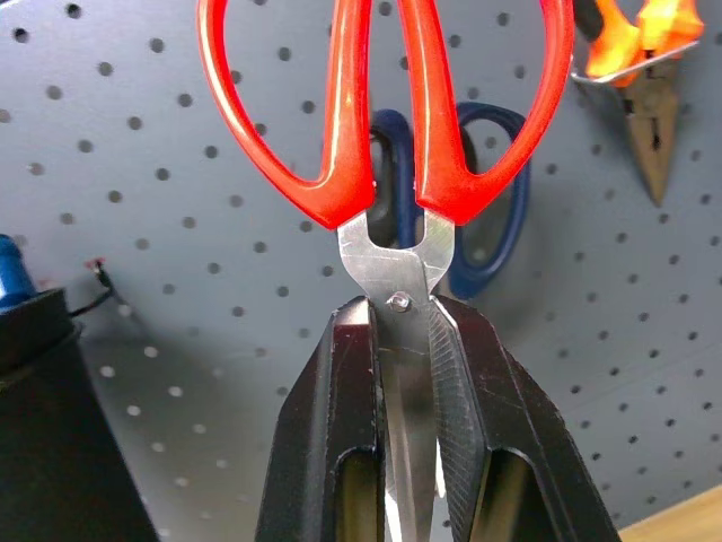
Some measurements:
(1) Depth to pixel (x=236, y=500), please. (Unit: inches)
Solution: 10.7 in
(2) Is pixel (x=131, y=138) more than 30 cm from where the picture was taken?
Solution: No
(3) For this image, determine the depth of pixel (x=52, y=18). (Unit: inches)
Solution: 7.8 in
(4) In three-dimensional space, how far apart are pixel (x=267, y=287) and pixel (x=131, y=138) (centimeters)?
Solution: 9.7 cm
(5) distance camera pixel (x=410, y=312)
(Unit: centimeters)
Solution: 9.5 cm
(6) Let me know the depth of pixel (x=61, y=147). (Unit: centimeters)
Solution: 21.0 cm
